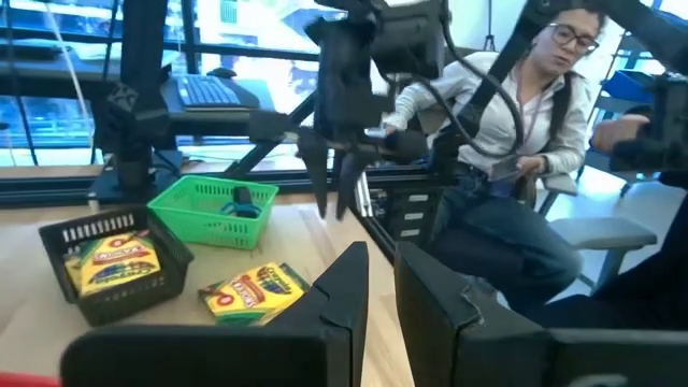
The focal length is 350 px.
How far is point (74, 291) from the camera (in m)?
0.349
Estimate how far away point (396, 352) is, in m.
0.358
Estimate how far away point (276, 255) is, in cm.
48.5
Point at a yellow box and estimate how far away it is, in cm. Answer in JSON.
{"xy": [244, 300], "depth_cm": 38.2}
